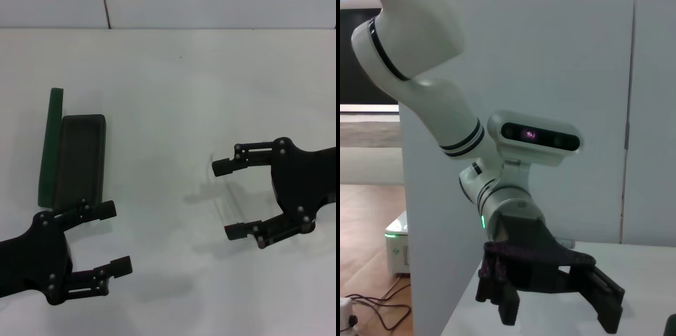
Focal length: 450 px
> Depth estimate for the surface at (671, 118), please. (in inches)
28.7 in
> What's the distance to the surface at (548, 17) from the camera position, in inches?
28.2 in
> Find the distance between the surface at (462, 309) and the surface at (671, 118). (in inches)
17.6 in
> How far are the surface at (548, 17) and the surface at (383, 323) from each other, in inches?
69.9 in
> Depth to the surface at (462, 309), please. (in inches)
22.2 in
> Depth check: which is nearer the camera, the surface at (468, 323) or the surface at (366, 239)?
the surface at (468, 323)
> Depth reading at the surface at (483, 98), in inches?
30.2 in
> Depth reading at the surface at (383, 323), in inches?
81.7 in
